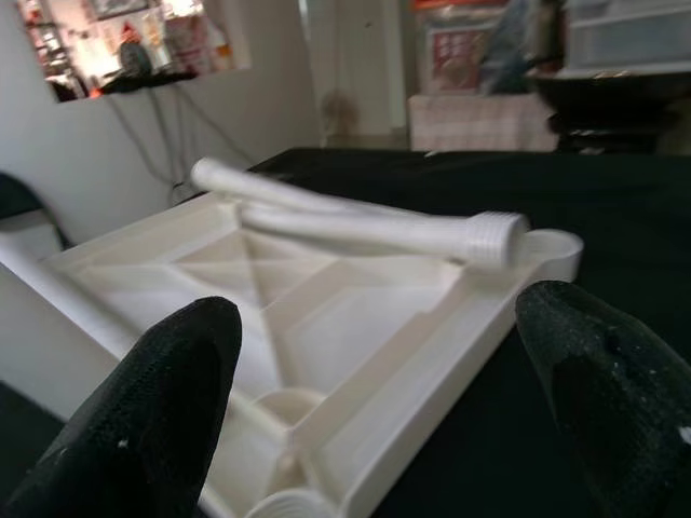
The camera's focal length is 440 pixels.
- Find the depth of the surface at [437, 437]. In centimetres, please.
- Approximately 22.6 cm
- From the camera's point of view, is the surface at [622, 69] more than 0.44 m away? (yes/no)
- Yes
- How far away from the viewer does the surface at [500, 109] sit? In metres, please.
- Approximately 1.102 m
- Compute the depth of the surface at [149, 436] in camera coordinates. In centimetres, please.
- Approximately 6.1 cm
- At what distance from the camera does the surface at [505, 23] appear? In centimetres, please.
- Approximately 104.0 cm
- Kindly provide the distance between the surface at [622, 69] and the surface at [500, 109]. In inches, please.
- Approximately 12.2 in
